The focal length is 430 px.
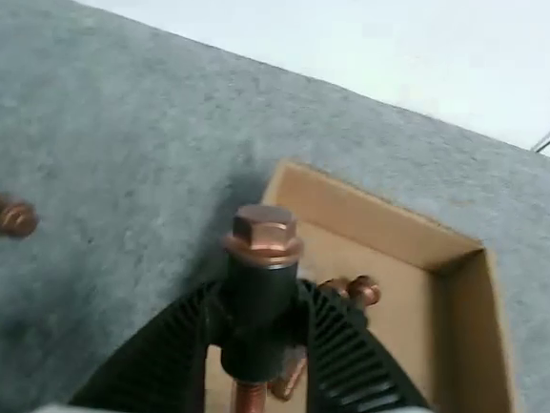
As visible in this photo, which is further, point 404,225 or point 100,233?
point 404,225

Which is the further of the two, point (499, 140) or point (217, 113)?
point (499, 140)

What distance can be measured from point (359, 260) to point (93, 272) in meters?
0.170

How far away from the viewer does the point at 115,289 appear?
0.753 feet

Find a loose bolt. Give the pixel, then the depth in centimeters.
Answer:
(4,211), 22.7 centimeters

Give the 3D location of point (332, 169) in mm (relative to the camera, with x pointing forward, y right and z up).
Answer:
(375, 50, 33)

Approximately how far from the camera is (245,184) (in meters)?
0.321

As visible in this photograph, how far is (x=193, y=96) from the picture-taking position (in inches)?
14.79

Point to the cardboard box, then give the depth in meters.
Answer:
(399,236), 0.298 meters

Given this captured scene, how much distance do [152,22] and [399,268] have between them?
314 mm

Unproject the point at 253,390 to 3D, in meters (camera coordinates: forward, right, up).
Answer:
(0.123, -0.006, -0.052)

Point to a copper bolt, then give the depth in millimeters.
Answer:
[263, 233], 106 millimeters

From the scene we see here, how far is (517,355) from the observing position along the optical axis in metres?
0.301

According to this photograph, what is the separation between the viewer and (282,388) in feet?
0.705

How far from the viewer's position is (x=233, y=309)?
0.114 m

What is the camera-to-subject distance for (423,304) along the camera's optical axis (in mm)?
301

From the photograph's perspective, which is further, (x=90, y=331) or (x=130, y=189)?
(x=130, y=189)

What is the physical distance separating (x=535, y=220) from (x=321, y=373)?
17.01 inches

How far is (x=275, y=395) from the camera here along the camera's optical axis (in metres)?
0.217

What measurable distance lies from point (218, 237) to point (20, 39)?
237 millimetres

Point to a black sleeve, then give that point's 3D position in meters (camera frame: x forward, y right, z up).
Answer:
(262, 311), at (0.112, -0.003, -0.027)
